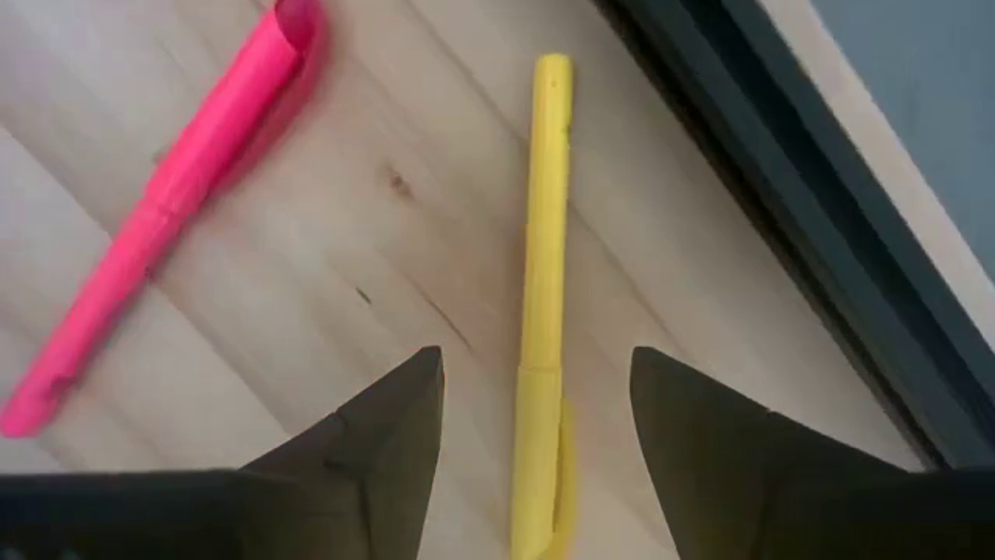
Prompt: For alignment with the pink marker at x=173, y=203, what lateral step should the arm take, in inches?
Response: From here, 3 in left.

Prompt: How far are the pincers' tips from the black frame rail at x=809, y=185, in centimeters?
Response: Estimated at 7 cm.

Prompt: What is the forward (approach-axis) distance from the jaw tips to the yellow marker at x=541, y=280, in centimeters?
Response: Roughly 2 cm.

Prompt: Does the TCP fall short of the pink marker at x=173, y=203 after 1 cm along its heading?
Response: Yes

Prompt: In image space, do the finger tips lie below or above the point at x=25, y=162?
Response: The finger tips appear below the point at x=25, y=162 in the picture.

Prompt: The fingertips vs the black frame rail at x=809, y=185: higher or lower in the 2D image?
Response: In the 2D image, the fingertips appear lower than the black frame rail at x=809, y=185.

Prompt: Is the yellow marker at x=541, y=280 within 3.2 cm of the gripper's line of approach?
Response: Yes

